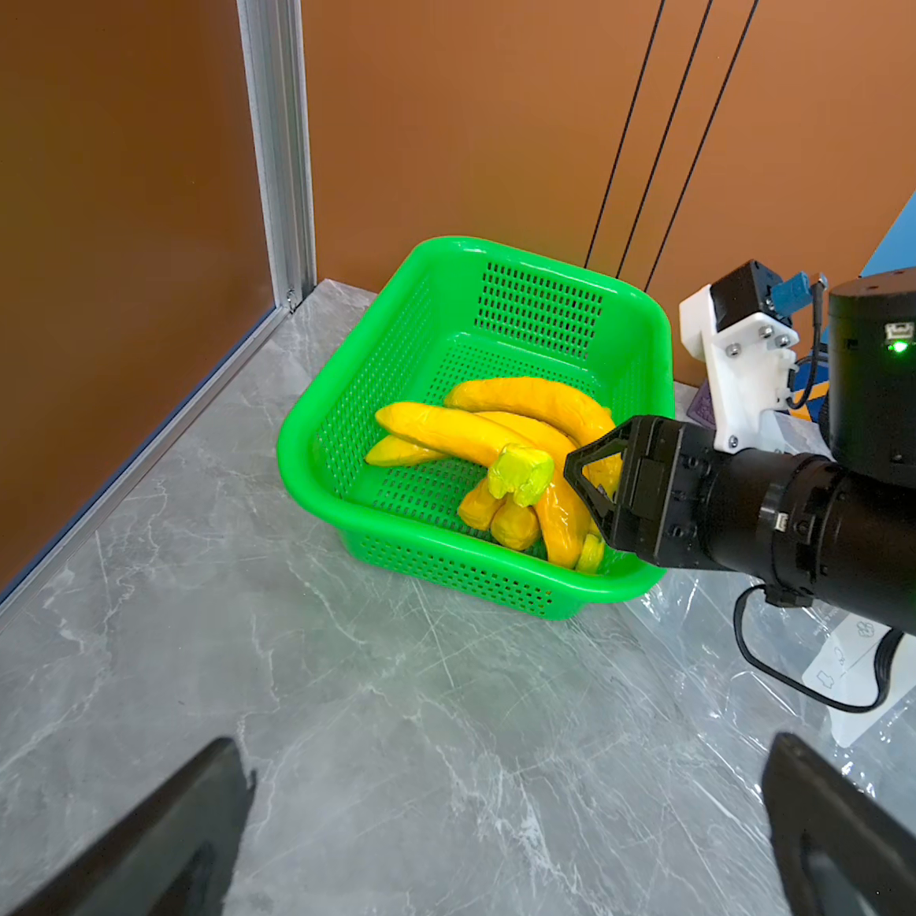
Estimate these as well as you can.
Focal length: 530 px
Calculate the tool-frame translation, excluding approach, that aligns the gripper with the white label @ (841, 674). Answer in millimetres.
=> Move 240 millimetres to the right and 211 millimetres down.
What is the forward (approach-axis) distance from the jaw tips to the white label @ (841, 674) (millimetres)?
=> About 213 millimetres.
